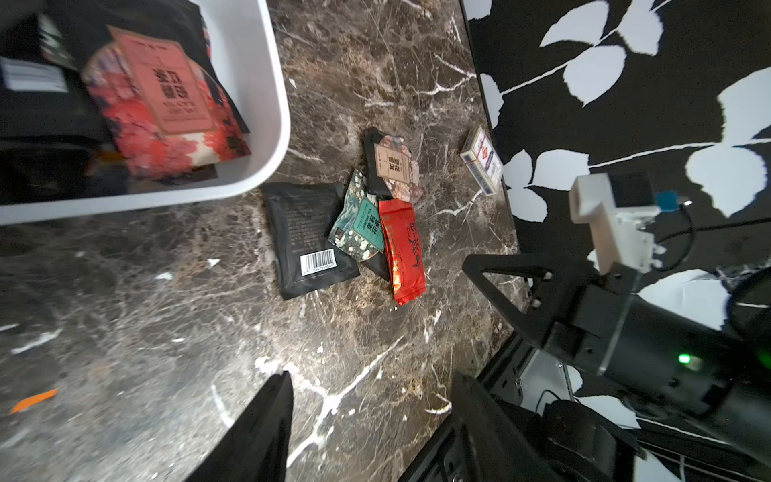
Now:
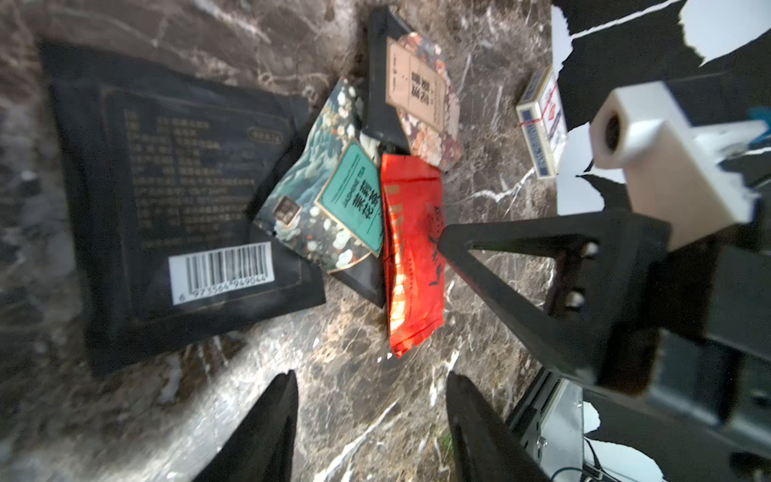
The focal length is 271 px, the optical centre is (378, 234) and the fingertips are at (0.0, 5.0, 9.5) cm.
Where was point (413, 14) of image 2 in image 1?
[385, 125]
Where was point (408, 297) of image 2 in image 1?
[401, 272]
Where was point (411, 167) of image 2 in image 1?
[394, 205]
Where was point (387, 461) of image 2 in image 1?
[402, 370]
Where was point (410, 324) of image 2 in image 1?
[405, 289]
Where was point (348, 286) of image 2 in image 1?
[369, 269]
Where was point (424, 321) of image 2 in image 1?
[413, 288]
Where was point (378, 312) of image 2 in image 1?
[386, 283]
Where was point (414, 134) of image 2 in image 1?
[393, 188]
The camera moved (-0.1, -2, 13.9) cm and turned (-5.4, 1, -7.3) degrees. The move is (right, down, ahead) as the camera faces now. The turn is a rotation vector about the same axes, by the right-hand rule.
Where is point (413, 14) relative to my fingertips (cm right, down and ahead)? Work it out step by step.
Match in image 1: (385, 125)
Lens distortion: small
Without the rotation = (385, 125) rotated by (5.4, -1, 7.3) degrees = (397, 96)
Shift in y = 96 - 14 = 82 px
Pixels from centre = 96 - 234 = -138 px
Depth = (focal length * move down - pixels from centre * move ahead) / shift = (271 * (-2) - (-138) * 13.9) / 82 = (-542 - (-1918.2)) / 82 = 1376.2 / 82 = 16.8 cm
Right of the camera ≈ 2.2 cm
Down from the camera ≈ -12.8 cm
Offset = (right, down, depth) - fingertips = (2.2, -12.8, 16.8) - (0.0, 5.0, 9.5) = (2.2, -17.8, 7.3) cm
Is that point where the fingertips would close? no
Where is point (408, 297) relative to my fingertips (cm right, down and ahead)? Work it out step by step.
Match in image 1: (401, 272)
Lens distortion: small
Without the rotation = (401, 272) rotated by (5.4, -1, 7.3) degrees = (393, 249)
Shift in y = 249 - 297 = -48 px
Pixels from centre = 249 - 234 = 15 px
Depth = (focal length * move down - pixels from centre * move ahead) / shift = (271 * (-2) - 15 * 13.9) / (-48) = (-542 - 208.5) / (-48) = -750.5 / (-48) = 15.6 cm
Right of the camera ≈ 1.7 cm
Down from the camera ≈ 3.4 cm
Offset = (right, down, depth) - fingertips = (1.7, 3.4, 15.6) - (0.0, 5.0, 9.5) = (1.7, -1.6, 6.1) cm
Is that point where the fingertips would close? no
